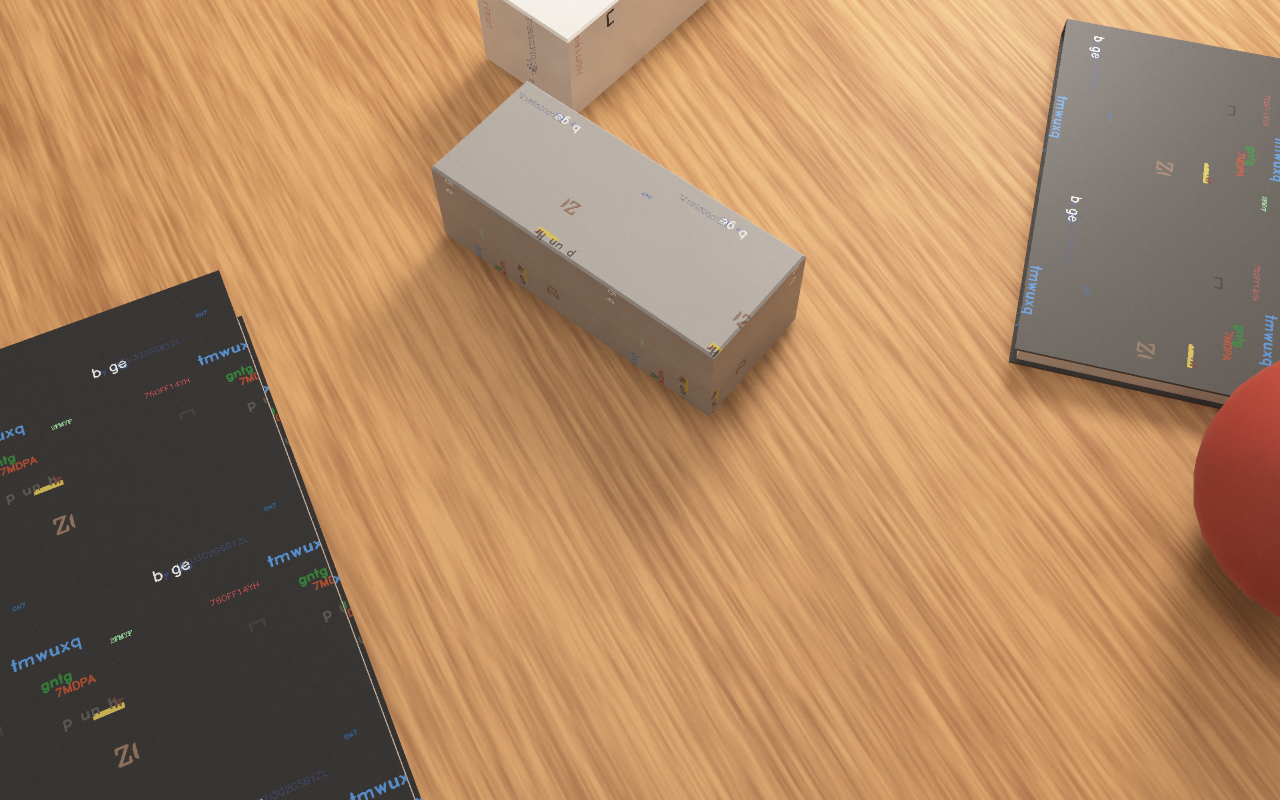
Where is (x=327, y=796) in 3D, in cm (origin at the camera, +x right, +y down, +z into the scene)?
(-8.1, 10.2, 34.5)

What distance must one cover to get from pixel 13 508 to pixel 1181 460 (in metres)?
0.352

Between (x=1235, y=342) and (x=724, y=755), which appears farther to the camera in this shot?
(x=1235, y=342)

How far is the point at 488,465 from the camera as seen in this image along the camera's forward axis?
16.59 inches

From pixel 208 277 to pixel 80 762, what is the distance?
0.152m

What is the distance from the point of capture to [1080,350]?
1.408ft

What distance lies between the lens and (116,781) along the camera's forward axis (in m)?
0.347

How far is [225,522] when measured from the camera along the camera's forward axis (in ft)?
1.254

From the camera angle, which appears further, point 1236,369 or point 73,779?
point 1236,369

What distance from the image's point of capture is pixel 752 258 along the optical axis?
41.3 cm

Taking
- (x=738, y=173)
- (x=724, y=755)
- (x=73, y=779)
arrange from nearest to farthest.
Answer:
(x=73, y=779), (x=724, y=755), (x=738, y=173)

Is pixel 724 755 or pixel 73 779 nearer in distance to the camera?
pixel 73 779

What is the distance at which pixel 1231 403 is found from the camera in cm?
37.6

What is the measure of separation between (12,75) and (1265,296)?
1.484 feet

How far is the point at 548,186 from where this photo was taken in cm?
42.7

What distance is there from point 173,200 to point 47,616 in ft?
0.544

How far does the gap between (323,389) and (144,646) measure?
10.5 centimetres

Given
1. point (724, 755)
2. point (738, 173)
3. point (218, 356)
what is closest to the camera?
point (724, 755)

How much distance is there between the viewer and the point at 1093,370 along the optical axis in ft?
1.416

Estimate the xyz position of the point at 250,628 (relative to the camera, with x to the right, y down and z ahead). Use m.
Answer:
(-0.107, 0.063, 0.367)

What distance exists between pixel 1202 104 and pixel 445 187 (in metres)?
0.270

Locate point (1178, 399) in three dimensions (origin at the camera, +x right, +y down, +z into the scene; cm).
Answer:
(17.3, 0.0, 43.0)

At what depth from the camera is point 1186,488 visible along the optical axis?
41.6cm
